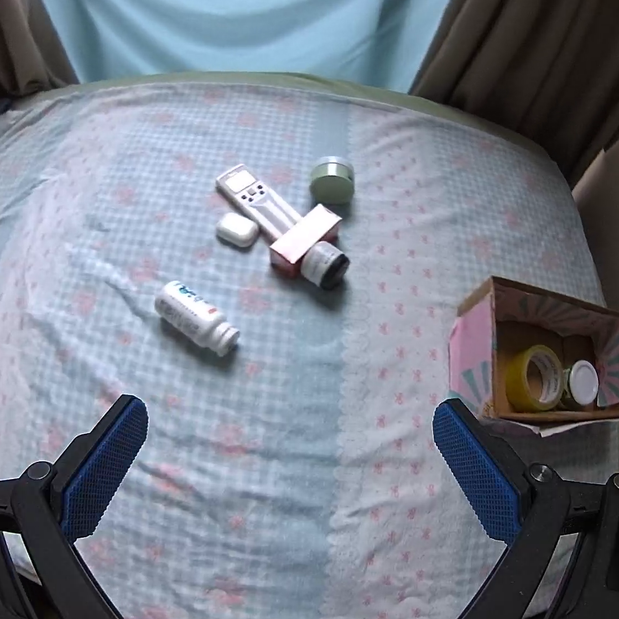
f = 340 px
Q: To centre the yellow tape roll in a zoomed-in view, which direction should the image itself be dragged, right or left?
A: left
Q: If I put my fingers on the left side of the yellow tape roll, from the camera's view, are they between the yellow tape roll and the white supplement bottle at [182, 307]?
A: yes
